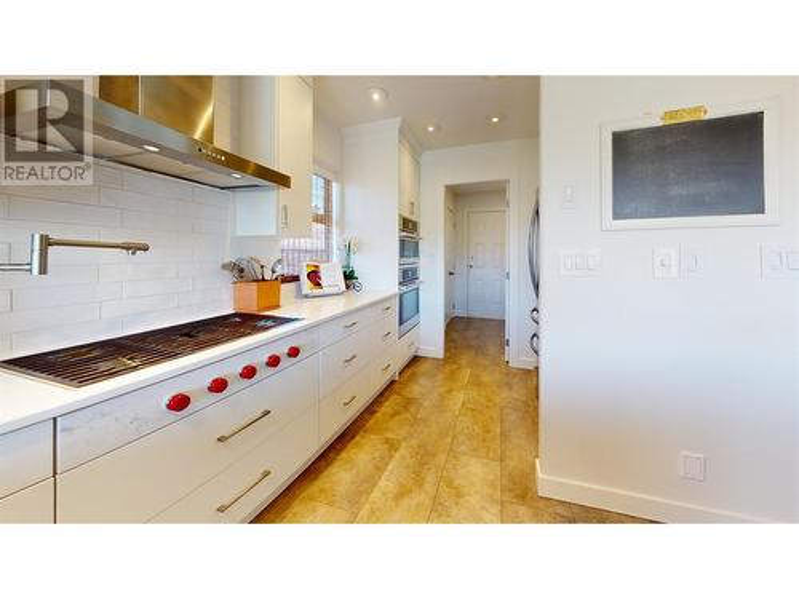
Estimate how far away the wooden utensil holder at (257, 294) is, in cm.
185.4
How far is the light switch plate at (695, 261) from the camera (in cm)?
128.9
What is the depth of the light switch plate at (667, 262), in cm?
132.2
